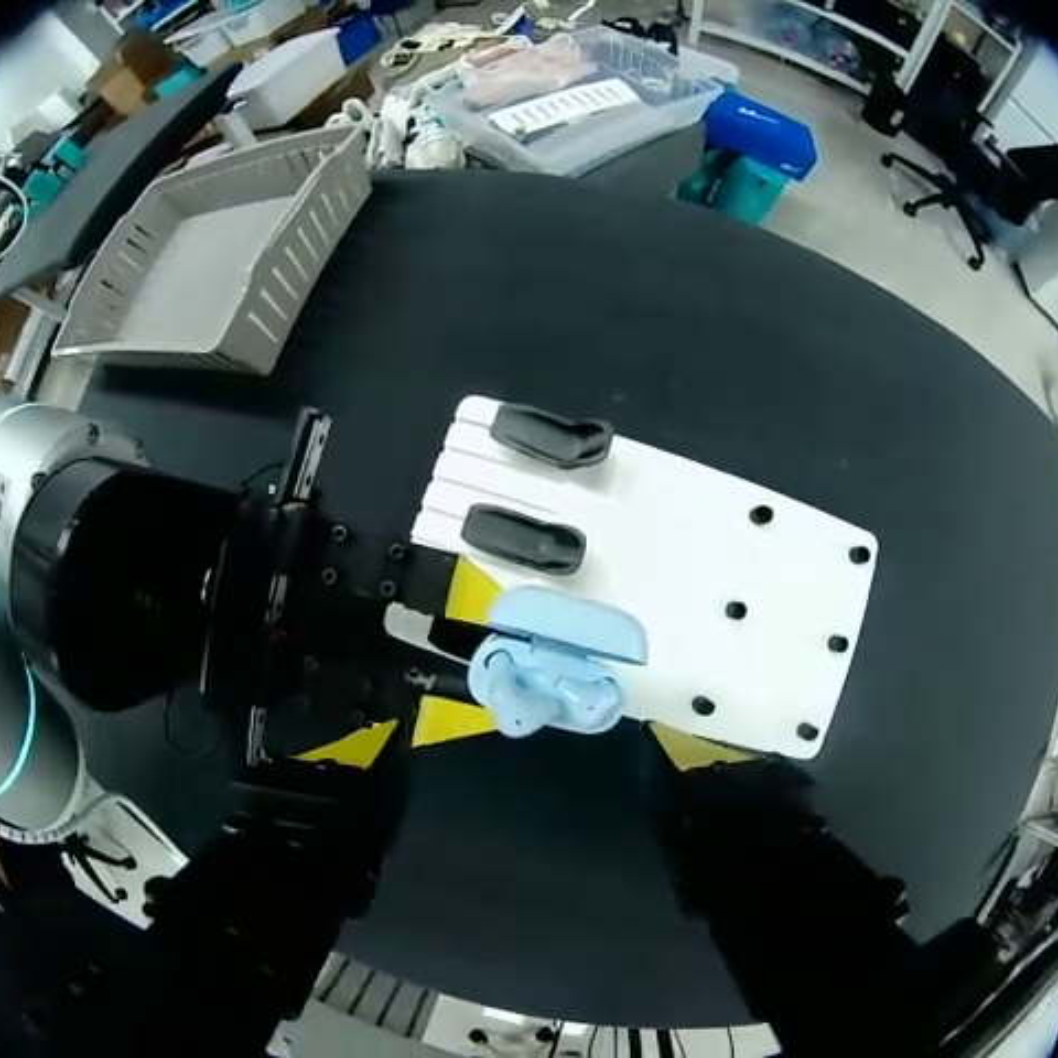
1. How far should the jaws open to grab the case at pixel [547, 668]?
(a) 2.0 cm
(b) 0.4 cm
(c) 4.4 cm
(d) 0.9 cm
c
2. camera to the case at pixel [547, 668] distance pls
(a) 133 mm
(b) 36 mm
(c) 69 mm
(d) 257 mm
a
